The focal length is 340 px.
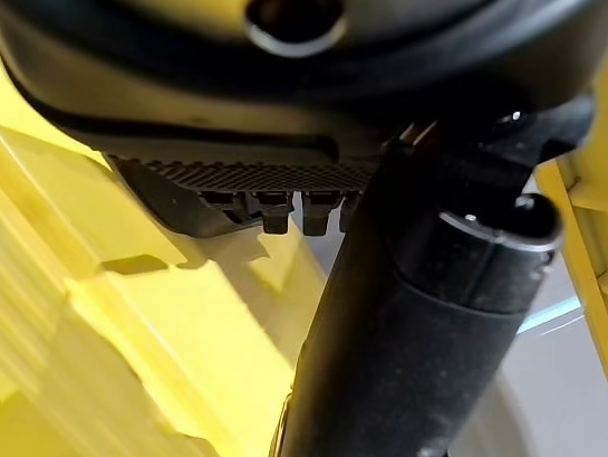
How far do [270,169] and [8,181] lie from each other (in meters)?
0.093

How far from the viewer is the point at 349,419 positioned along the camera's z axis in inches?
2.68

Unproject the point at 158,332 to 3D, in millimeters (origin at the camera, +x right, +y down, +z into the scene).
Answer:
(-55, 39, 124)

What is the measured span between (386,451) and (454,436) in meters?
0.014

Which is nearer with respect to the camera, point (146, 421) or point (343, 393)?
point (343, 393)

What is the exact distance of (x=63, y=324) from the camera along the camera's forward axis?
4.53 inches

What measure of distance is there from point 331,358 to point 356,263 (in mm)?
22

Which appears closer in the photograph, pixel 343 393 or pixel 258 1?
pixel 258 1

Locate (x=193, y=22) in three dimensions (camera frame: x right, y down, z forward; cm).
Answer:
(-1.4, -2.6, 4.6)

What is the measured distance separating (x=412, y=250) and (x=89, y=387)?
0.130 meters

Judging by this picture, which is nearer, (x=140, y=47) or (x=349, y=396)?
(x=140, y=47)

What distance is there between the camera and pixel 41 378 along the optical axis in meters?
0.123

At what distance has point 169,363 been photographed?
0.123m

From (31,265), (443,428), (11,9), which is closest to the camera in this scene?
(11,9)

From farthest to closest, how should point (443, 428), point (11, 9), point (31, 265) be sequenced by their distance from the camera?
point (31, 265)
point (443, 428)
point (11, 9)

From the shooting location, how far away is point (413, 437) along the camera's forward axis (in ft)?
0.214

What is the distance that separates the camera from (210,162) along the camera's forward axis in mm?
71

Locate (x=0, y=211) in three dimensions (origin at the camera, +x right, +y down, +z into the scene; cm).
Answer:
(-9.5, -0.5, 10.7)

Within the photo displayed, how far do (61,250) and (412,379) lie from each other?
0.116m

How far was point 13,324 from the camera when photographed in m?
0.117

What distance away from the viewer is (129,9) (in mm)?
43

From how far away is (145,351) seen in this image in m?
0.121
